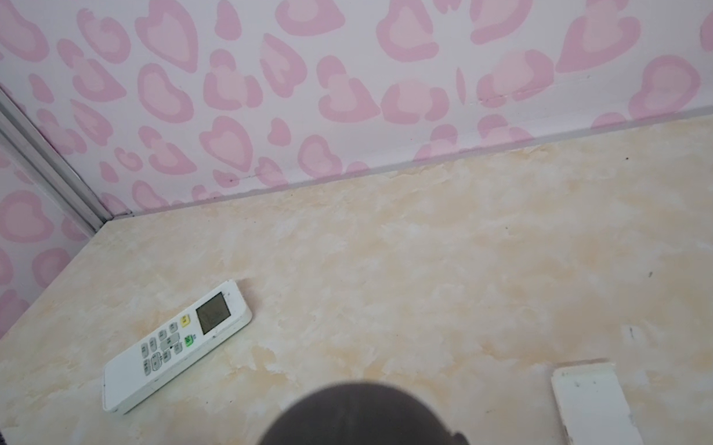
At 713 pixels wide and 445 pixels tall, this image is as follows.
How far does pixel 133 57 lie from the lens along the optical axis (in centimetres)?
48.3

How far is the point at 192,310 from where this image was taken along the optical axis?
14.37 inches

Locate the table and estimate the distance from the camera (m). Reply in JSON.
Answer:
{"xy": [484, 262], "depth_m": 0.310}

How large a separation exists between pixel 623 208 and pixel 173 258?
46.8 centimetres

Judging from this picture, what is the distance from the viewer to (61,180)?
24.03 inches

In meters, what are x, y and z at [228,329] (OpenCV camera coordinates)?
(-0.110, 0.087, 0.338)

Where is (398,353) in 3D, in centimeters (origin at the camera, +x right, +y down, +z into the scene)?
(3.1, 8.9, 27.7)

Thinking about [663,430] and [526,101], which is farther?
[526,101]

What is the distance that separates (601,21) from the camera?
1.165ft

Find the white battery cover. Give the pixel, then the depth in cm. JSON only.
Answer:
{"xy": [601, 418], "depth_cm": 20.2}

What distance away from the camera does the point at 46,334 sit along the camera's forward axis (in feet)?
1.48

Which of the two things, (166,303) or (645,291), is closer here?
(645,291)

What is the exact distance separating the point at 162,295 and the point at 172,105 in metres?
0.23

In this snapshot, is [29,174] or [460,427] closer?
[460,427]

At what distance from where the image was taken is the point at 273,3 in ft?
1.35

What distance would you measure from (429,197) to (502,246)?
0.10 metres

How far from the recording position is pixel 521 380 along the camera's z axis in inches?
9.16

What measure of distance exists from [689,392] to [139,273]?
51.9cm

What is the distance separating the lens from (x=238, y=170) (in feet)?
1.81
